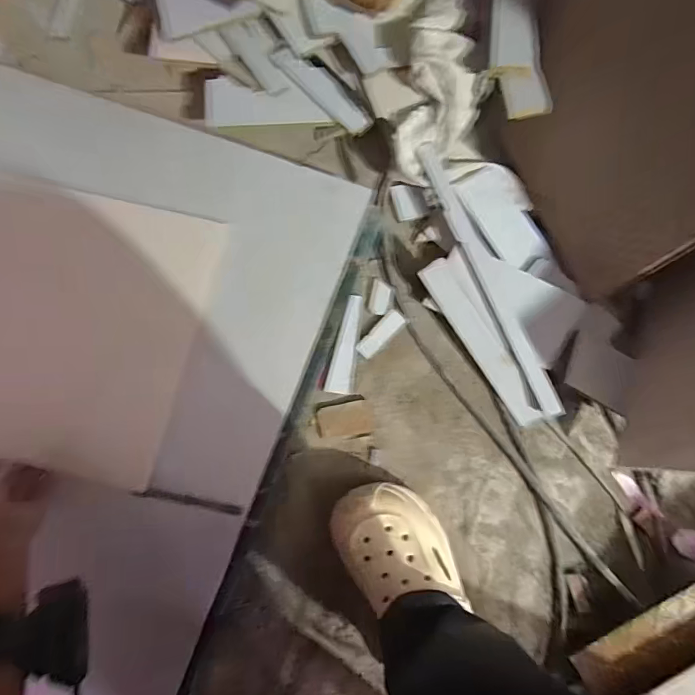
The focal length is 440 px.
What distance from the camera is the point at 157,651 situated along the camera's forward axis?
0.49 m

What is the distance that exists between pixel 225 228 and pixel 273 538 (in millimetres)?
415

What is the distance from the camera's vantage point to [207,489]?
22.31 inches

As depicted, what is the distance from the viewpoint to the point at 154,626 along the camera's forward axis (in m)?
0.49

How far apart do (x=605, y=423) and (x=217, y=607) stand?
54.8 cm

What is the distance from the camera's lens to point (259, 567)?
1.807 ft

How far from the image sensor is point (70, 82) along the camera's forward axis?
2.274 ft

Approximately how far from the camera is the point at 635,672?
52.0 centimetres

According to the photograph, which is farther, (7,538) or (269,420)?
(269,420)

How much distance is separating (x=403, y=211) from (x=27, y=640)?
0.61 m

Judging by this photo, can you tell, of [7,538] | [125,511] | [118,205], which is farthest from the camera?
[118,205]

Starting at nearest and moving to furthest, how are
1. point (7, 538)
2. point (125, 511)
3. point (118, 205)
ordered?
point (7, 538), point (125, 511), point (118, 205)

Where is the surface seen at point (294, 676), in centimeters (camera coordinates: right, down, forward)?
(-6.5, 40.2, 53.9)

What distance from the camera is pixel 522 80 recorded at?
0.53 m

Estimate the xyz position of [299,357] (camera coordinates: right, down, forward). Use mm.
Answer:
(-69, 14, 632)

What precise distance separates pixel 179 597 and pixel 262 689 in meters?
0.15

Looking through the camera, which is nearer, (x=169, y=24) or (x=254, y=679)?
(x=254, y=679)

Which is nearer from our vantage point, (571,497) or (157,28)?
(571,497)

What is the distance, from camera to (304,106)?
2.059 ft

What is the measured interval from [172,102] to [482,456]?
71.2 centimetres

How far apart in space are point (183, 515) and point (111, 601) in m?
0.11

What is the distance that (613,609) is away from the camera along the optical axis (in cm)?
62.3

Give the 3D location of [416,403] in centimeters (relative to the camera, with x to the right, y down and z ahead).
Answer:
(9.5, 7.7, 60.5)
